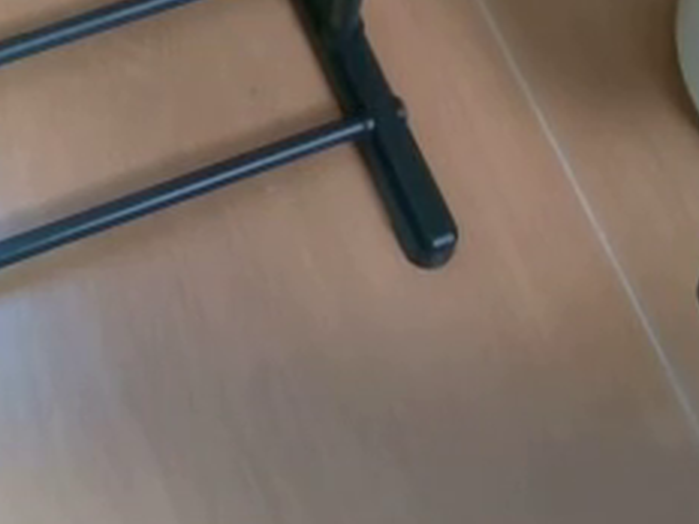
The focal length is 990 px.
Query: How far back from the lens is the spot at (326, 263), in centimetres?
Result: around 78.0 centimetres
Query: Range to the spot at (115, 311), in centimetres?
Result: around 75.1 centimetres
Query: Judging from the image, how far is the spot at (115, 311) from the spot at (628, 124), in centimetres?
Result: around 44.8 centimetres
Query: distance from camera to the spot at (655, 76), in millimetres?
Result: around 864 millimetres
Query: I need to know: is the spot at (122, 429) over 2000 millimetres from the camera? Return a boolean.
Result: false
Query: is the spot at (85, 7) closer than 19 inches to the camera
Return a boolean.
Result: false
